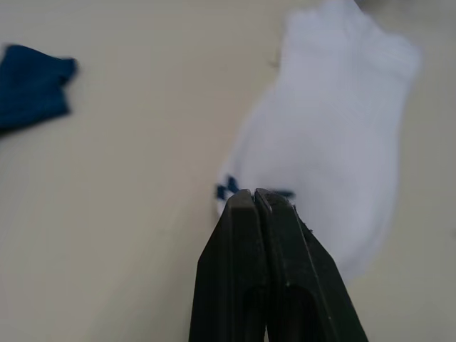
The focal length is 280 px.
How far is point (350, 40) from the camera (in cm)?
20.5
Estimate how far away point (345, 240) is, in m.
0.116
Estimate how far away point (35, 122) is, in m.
0.204
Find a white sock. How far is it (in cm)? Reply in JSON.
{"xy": [336, 172], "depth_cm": 13.5}
